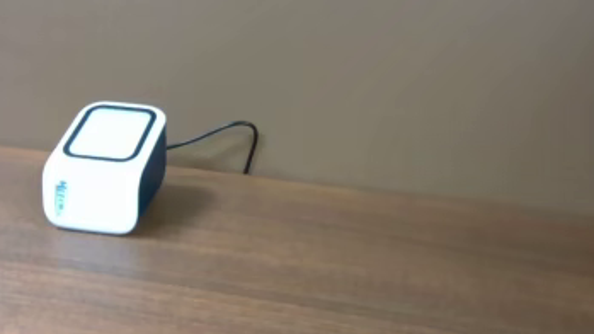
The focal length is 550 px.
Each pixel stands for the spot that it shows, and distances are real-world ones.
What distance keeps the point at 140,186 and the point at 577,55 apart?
0.442 meters

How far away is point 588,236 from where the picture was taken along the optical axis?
0.564 m

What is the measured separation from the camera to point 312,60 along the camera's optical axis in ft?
1.944

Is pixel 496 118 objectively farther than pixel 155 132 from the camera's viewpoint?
Yes

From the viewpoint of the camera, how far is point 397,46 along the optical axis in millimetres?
574

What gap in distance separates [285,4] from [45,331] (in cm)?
38.0

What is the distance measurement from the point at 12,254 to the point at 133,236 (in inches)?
3.91

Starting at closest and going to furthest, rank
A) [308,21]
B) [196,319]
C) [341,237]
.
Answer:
[196,319], [341,237], [308,21]

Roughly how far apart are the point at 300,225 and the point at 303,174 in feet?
0.374

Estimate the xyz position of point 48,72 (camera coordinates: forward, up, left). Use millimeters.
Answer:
(643, 109, 288)

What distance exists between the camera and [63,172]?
19.12 inches

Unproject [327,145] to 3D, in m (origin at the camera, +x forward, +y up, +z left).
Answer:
(0.626, 0.023, -0.034)

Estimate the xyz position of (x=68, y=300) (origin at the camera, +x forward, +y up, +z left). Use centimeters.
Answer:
(40.7, -10.0, 17.0)

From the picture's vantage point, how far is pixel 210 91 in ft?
2.040

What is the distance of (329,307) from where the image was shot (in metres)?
0.420

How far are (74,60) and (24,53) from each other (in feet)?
0.199

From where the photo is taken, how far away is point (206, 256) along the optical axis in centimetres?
47.5

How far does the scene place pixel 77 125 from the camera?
20.93 inches

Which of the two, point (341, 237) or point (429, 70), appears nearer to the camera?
point (341, 237)

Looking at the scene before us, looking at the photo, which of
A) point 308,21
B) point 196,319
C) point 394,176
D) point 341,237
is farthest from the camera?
point 394,176

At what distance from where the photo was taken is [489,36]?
55.7 cm

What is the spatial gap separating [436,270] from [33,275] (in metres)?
0.336

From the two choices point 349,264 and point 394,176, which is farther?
point 394,176
